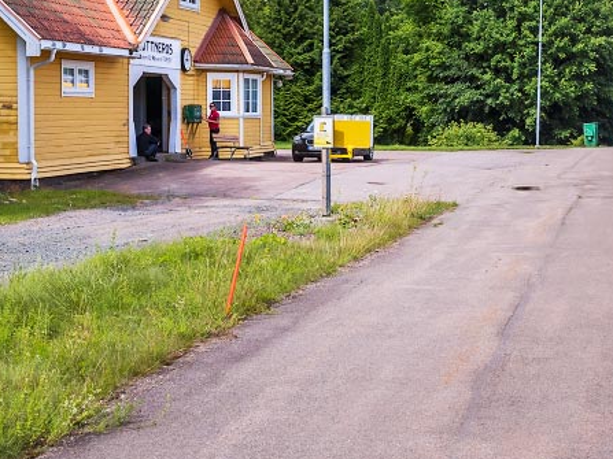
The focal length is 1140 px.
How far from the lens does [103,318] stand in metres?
9.54

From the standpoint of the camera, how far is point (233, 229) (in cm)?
1659

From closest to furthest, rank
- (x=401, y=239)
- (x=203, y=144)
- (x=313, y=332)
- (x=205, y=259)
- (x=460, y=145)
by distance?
(x=313, y=332), (x=205, y=259), (x=401, y=239), (x=203, y=144), (x=460, y=145)

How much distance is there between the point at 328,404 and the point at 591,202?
52.7 ft

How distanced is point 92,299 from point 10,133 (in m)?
14.6

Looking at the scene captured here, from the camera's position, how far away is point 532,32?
5995 centimetres

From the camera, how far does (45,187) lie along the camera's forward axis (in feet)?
80.0

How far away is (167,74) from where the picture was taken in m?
31.4

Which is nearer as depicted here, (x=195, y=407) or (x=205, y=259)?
(x=195, y=407)

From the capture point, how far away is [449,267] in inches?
535

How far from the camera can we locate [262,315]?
1053cm

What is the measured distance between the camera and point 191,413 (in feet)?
23.4

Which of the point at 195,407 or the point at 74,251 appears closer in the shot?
the point at 195,407

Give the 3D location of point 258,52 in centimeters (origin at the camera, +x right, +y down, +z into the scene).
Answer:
(-156, -575, 3690)

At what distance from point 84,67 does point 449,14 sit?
38784 millimetres

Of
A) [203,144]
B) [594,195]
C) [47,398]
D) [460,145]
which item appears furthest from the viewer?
[460,145]

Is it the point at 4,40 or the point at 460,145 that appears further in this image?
the point at 460,145

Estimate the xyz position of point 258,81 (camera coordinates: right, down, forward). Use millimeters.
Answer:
(-1539, -4754, 36441)

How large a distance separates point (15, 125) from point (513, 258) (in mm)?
13168

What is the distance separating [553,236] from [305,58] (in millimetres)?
46550

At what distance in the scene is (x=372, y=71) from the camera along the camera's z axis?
64.0 metres

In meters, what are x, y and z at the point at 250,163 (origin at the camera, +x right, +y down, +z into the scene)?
(-1.59, -1.87, 32.23)

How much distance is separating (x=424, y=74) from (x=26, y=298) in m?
55.0
